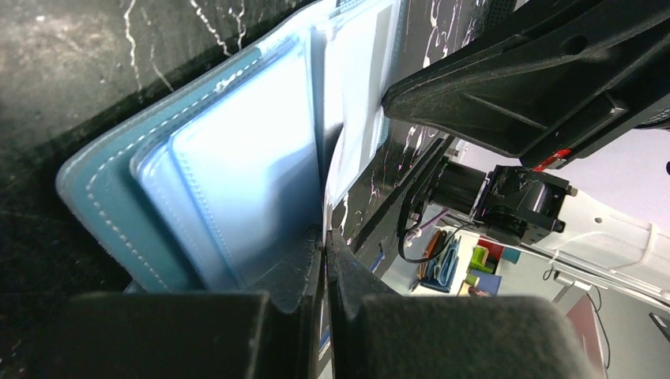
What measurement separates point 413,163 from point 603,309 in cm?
84.5

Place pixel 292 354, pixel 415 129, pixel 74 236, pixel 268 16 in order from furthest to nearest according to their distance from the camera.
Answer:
pixel 415 129 → pixel 268 16 → pixel 74 236 → pixel 292 354

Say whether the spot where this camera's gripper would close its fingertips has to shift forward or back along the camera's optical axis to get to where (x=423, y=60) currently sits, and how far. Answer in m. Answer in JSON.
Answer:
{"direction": "forward", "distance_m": 0.094}

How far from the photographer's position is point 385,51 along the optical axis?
0.524 feet

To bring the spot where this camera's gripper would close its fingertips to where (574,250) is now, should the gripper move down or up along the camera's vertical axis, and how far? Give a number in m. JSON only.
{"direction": "down", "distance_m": 0.046}

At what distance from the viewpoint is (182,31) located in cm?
7.7

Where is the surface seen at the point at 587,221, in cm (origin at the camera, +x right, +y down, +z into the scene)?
(27.7, 3.1, 36.2)

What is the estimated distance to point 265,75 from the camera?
9.3 cm

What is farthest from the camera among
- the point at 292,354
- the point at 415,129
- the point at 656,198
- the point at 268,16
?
the point at 656,198

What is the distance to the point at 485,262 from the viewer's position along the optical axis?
3048 mm

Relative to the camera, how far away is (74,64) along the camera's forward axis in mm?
62

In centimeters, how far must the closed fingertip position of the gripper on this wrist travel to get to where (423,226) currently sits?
40.8

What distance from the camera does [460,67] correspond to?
157mm

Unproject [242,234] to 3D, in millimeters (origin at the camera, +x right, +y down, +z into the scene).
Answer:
(-27, 13, 108)

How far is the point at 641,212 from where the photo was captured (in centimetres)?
59.0

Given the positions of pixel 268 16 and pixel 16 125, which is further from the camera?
pixel 268 16

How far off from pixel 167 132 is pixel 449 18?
257 mm

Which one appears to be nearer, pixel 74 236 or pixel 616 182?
pixel 74 236

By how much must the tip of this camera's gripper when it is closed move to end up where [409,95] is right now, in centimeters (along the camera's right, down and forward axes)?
(4.1, -6.4, 1.5)

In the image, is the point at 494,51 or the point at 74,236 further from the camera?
the point at 494,51

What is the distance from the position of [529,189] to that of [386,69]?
0.295 meters

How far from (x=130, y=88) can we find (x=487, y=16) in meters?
0.429

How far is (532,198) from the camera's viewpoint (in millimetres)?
378

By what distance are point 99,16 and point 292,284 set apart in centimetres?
6.8

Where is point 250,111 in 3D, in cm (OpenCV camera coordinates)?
(-2.1, -2.2, 9.3)

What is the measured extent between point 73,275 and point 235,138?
0.049 metres

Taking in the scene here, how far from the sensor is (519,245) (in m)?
0.408
